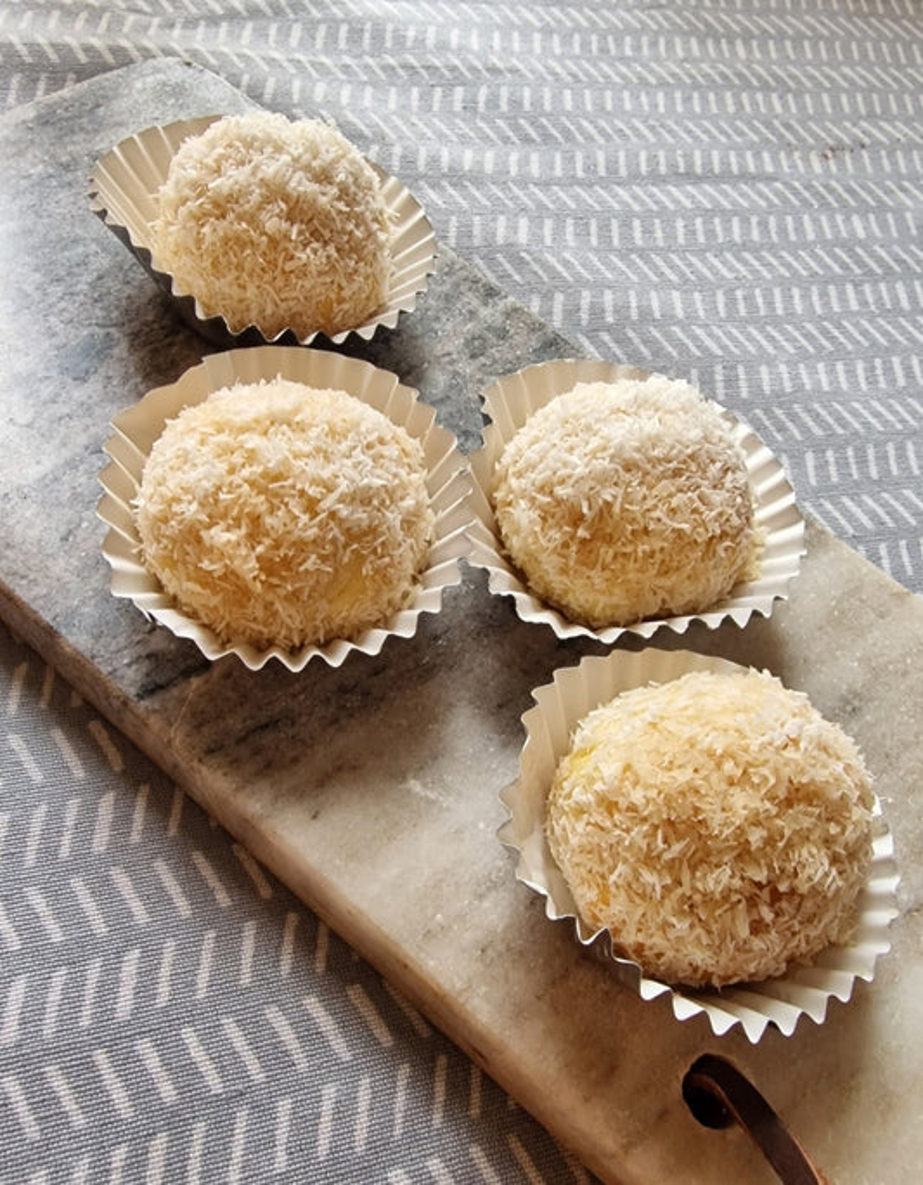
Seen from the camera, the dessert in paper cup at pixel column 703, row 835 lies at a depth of 288 mm.
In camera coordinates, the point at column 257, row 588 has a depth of 317 mm.
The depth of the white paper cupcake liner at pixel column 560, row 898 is 304 mm.
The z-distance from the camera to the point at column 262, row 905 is 316 mm.
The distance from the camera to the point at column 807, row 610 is 353 mm.
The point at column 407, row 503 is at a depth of 333 mm.
